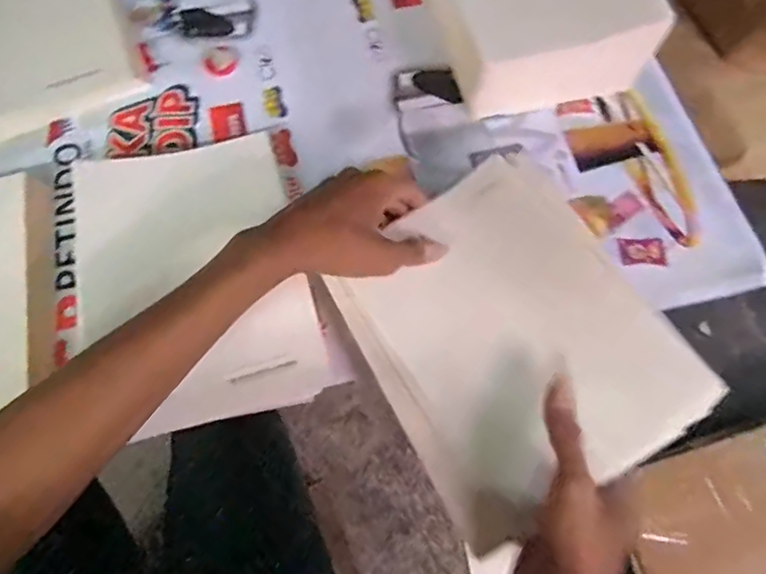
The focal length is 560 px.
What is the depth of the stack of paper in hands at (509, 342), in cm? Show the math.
Endpoints: (424, 204), (613, 480)
Actual size: about 24.3 cm
Apparent size = sqrt((613 - 424)^2 + (480 - 204)^2) = 335 px
Depth = focal length * actual size / apparent size = 560 * 24.3 / 335 = 40.6 cm
